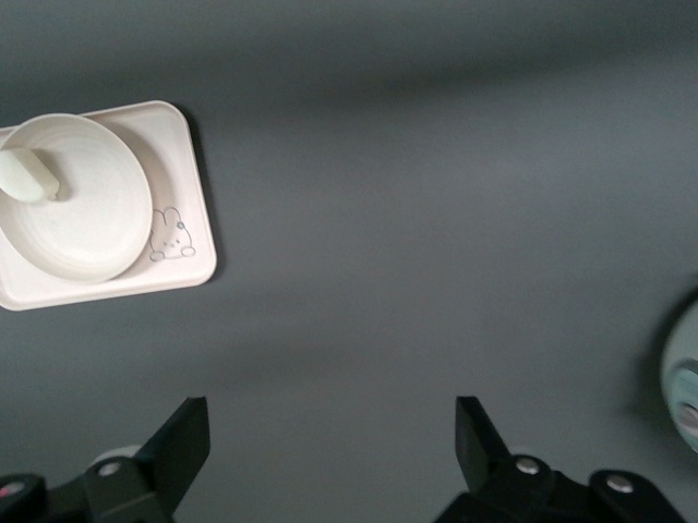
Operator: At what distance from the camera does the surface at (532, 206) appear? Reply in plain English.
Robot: The camera sees the surface at (532, 206) at a depth of 493 millimetres.
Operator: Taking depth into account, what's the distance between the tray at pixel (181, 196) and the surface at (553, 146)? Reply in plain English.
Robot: The actual distance between the tray at pixel (181, 196) and the surface at (553, 146) is close to 441 millimetres.
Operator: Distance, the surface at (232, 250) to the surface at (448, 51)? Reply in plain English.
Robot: Measured point to point, the surface at (232, 250) and the surface at (448, 51) are 340 millimetres apart.
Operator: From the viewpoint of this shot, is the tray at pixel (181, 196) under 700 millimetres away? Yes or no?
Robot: Yes.
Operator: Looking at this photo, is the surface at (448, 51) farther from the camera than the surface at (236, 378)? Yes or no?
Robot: No.
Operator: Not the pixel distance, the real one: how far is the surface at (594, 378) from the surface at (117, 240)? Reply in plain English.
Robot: The estimated distance from the surface at (117, 240) to the surface at (594, 378) is 629 millimetres.
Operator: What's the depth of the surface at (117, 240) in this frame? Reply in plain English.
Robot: The surface at (117, 240) appears at a camera distance of 527 millimetres.
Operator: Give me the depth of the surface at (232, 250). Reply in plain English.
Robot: Looking through the camera, the surface at (232, 250) is about 522 millimetres away.
